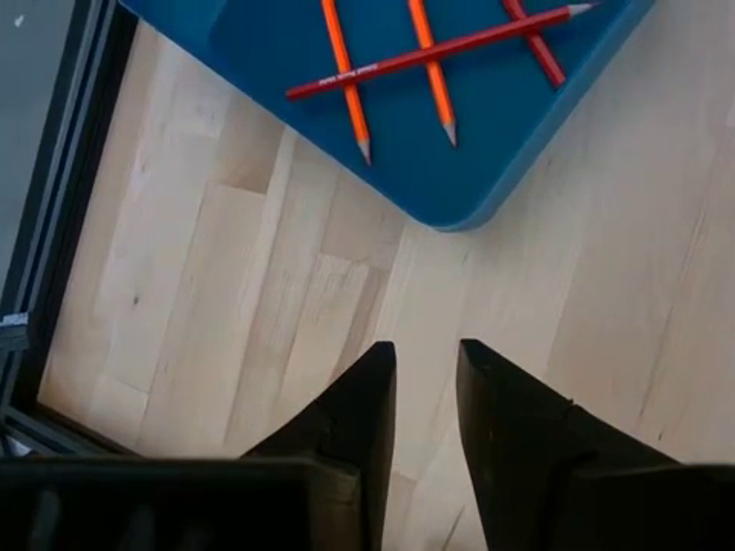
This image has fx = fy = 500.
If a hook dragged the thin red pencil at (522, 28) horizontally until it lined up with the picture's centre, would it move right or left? left
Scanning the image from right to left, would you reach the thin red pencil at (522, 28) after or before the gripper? before
